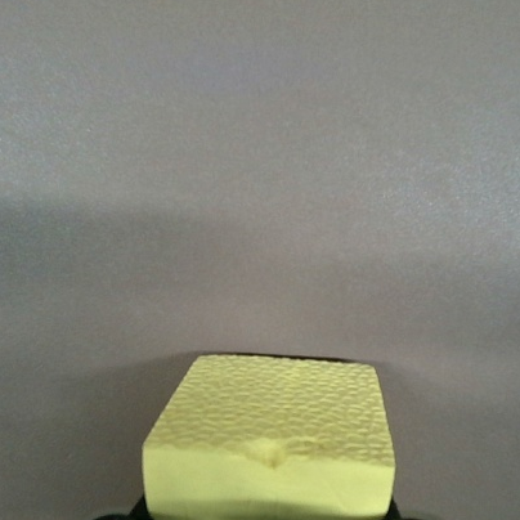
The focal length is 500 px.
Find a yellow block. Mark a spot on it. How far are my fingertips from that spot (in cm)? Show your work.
Where the fingertips would meet: at (273, 499), depth ≈ 16.4 cm
Yellow block: at (270, 465), depth ≈ 11.5 cm
Forward = object depth - fingertip depth = 11.5 - 16.4 = -4.9 cm
Right of the fingertips ≈ 0.2 cm
Down from the fingertips ≈ -2.7 cm
Straight-line distance = √(forward² + right² + down²) = √((-4.9)² + 0.2² + (-2.7)²) = 5.6 cm
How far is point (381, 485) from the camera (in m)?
0.116
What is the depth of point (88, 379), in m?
0.171
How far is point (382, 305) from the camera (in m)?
0.173
